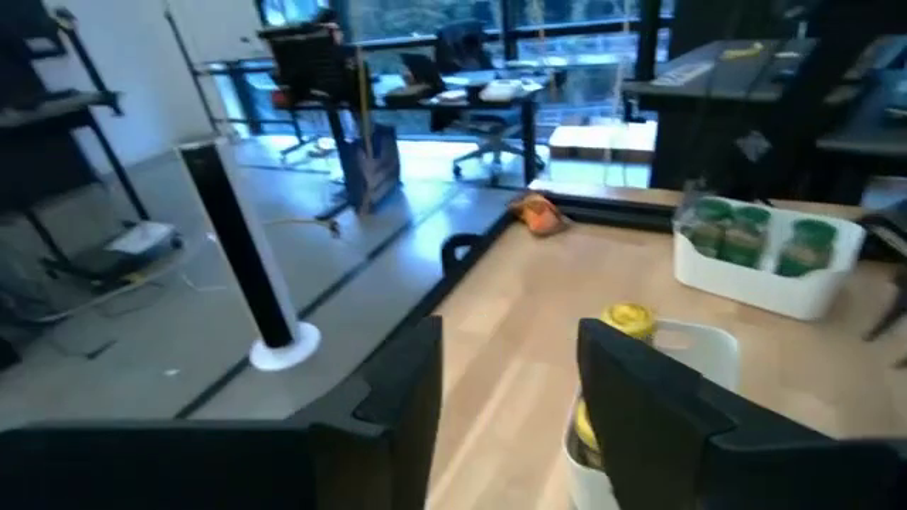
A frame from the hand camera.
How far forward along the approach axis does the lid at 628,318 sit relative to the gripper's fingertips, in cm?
Roughly 30.0 cm ahead of the tips.
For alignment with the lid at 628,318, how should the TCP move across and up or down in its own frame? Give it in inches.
It's 6.0 in right and 5.8 in down.
